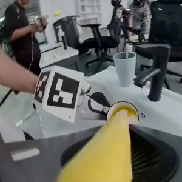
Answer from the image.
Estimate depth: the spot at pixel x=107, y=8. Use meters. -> roughly 3.086 meters
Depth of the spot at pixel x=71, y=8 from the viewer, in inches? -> roughly 104.3 inches
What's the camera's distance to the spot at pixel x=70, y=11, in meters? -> roughly 2.687 meters
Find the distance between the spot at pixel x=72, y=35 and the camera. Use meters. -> roughly 2.206 meters
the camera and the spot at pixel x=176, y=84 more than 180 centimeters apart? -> no
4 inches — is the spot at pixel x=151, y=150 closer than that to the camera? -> yes
